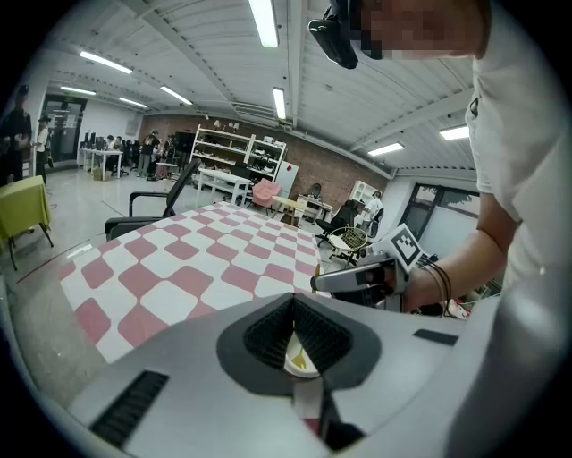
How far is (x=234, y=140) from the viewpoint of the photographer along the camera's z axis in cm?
374.2

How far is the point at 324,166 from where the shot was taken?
4171mm

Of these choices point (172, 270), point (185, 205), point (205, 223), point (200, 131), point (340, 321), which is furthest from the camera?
point (200, 131)

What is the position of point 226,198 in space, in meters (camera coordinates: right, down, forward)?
(-1.747, -0.874, 3.569)

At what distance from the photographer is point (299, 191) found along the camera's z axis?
4504 mm

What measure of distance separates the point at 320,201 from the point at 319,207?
0.847 ft

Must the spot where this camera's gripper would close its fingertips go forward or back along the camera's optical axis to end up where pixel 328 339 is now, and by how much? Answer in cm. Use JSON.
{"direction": "back", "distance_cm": 4.4}

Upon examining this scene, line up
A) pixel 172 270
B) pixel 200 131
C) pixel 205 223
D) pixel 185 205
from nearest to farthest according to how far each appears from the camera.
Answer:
pixel 172 270 → pixel 205 223 → pixel 185 205 → pixel 200 131

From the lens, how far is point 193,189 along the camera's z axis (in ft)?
11.334

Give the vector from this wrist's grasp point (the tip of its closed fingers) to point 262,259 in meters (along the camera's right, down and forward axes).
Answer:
(-0.088, 0.041, 0.294)

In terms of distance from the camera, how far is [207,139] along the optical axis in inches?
141.14

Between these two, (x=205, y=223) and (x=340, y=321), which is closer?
(x=340, y=321)

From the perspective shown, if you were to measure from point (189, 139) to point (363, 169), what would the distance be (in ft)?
20.366

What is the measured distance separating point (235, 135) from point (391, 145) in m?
4.062

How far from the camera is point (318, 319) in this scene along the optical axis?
0.241ft

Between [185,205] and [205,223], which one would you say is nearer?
[205,223]

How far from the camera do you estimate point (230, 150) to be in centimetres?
389.9

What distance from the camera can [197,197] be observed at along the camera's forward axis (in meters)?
2.097

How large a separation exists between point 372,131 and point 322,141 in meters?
1.579

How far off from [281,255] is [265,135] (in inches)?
185.54

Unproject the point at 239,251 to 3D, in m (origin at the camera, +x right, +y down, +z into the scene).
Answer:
(-0.149, 0.070, 0.398)

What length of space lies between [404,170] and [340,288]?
533.9cm

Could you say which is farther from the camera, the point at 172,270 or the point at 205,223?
the point at 205,223

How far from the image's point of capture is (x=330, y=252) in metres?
2.645

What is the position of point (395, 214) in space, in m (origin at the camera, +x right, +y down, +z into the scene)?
(3.416, -0.477, 3.666)

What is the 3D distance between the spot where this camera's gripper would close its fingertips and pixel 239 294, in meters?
0.205

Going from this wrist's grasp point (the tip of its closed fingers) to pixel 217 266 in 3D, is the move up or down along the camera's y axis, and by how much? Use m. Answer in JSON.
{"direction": "down", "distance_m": 0.039}
